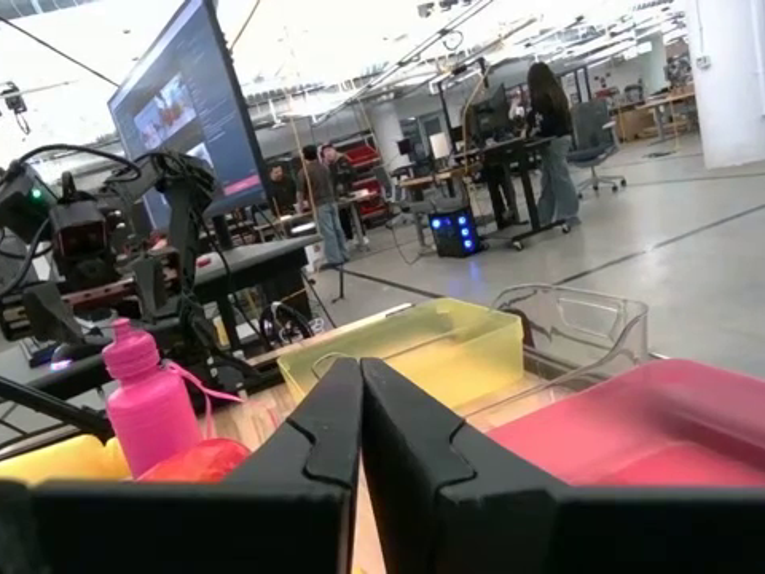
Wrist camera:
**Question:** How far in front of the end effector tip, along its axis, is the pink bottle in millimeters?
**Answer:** About 270 millimetres

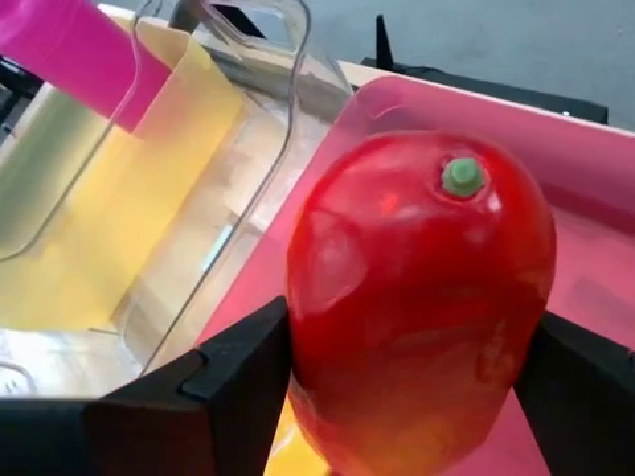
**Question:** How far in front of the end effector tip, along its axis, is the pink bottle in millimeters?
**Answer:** About 245 millimetres

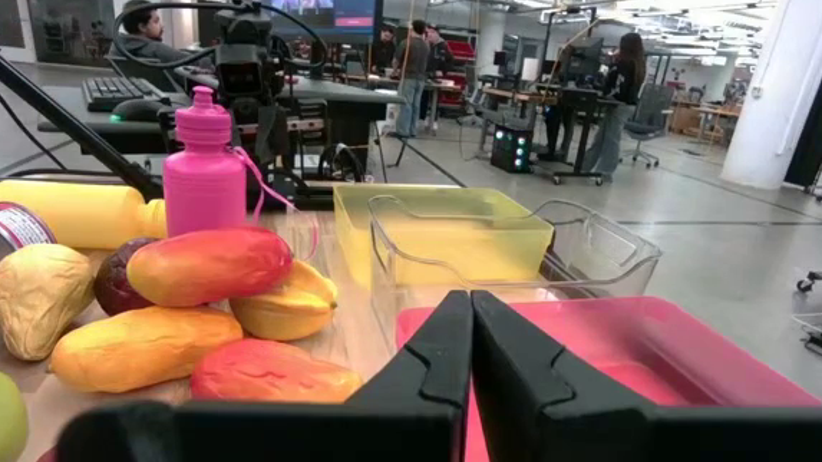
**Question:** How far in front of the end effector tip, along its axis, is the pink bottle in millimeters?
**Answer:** About 292 millimetres

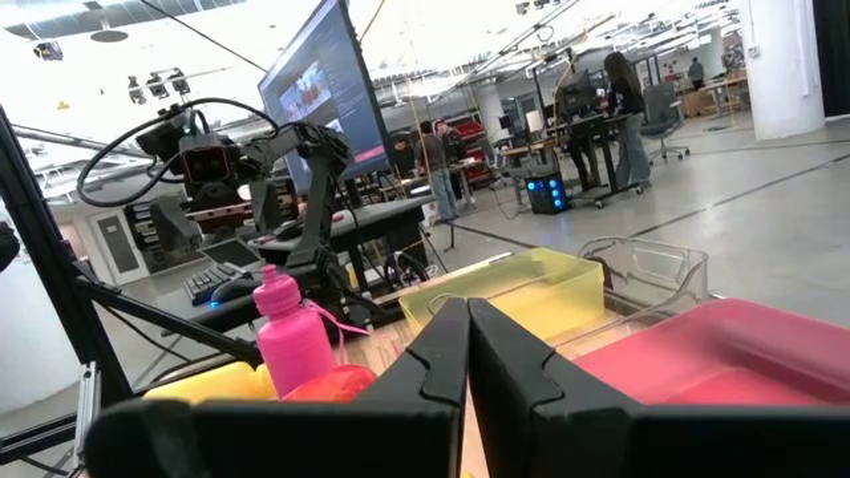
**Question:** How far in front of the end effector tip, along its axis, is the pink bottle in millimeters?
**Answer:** About 268 millimetres

